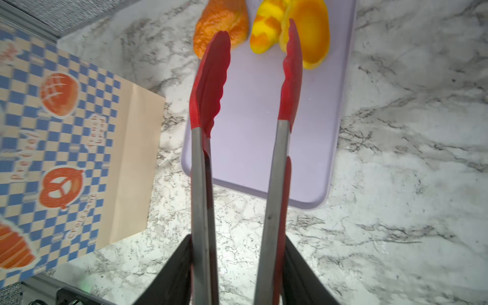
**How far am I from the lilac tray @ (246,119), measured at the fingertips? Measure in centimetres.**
24.1 centimeters

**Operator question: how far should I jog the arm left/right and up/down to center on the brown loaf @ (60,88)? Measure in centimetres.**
left 23.7 centimeters and up 5.3 centimeters

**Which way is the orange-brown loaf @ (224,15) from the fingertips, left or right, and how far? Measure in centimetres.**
left 2.6 centimeters

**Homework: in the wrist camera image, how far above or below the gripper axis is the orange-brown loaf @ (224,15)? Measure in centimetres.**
up 14.8 centimeters

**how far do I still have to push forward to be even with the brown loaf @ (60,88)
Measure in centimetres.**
17.0 centimeters

